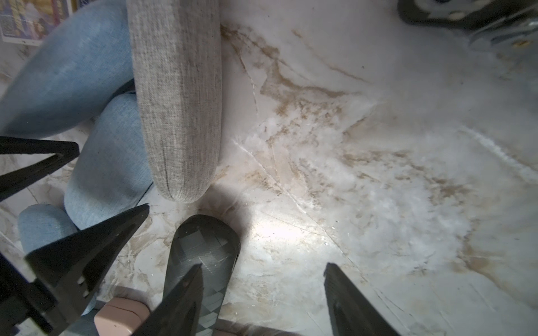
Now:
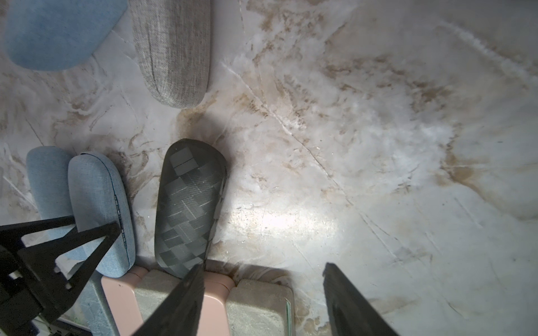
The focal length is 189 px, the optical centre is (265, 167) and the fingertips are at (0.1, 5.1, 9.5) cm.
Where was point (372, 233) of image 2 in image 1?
[386, 308]
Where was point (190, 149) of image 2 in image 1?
[202, 233]
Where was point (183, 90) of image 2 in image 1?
[198, 189]
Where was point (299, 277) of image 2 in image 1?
out of view
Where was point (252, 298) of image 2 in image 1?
out of view
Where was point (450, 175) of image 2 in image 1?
[466, 263]
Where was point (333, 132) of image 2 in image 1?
[349, 214]
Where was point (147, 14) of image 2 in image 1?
[162, 132]
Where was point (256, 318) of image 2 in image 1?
out of view
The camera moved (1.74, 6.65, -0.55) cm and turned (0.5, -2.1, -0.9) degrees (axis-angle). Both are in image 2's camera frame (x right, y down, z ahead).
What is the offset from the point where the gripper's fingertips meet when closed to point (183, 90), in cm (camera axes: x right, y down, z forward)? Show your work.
Same point in image 1: (198, 189)
Lens distortion: small
Corrected for the turn = (198, 189) rotated by (-0.5, 2.1, 0.9) degrees = (205, 189)
Disparity in y = 189 − 90 = 99 px
Pixels from centre = 189 − 167 = 22 px
Depth = (focal length × move down − pixels from centre × move ahead) ÷ disparity = (189 × 6.65 − 22 × (-0.55)) ÷ 99 = (1256.85 − (-12.1)) ÷ 99 = 1268.95 ÷ 99 = 12.8 cm
Right of the camera ≈ -5.5 cm
Down from the camera ≈ -4.9 cm
From the fingertips = (right, down, depth) − fingertips = (-5.5, -4.9, 12.8) − (0.1, 5.1, 9.5) = (-5.6, -10.0, 3.3) cm
Is that point where the fingertips would close? no
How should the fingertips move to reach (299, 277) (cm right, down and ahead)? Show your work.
Same point in image 1: out of view, so can't triangulate
Depth by eye ≈ 20.8 cm
Right of the camera ≈ 3.8 cm
Down from the camera ≈ 11.3 cm
From the fingertips = (right, down, depth) − fingertips = (3.8, 11.3, 20.8) − (0.1, 5.1, 9.5) = (3.7, 6.2, 11.3) cm
Is that point where the fingertips would close? no
